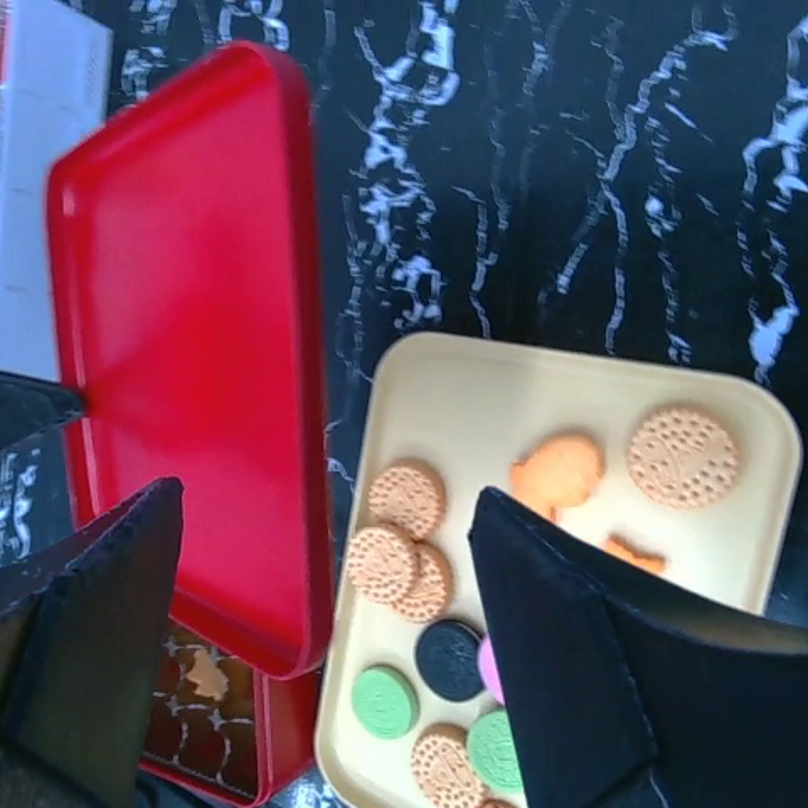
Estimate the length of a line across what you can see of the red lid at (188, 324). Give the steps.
Physical span: about 19.1 cm
Edges: (174, 80), (206, 637)
Span in the image = sqrt((206 - 174)^2 + (637 - 80)^2) = 558 px
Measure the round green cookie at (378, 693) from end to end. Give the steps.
Physical span: about 4.4 cm
Edges: (363, 670), (405, 733)
Span in the image = sqrt((405 - 363)^2 + (733 - 670)^2) = 76 px
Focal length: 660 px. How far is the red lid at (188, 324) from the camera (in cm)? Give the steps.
Depth = focal length * physical span / span in the image = 660 * 19.1 / 558 = 22.6 cm
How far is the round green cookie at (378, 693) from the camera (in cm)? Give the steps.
Depth = focal length * physical span / span in the image = 660 * 4.4 / 76 = 38.2 cm
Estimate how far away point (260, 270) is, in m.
0.201
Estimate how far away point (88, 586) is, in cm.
9.4
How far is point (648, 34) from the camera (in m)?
0.331
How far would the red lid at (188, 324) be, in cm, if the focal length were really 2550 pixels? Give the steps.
Depth = focal length * physical span / span in the image = 2550 * 19.1 / 558 = 87.3 cm
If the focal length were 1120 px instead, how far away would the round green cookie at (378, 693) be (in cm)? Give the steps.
Depth = focal length * physical span / span in the image = 1120 * 4.4 / 76 = 64.8 cm
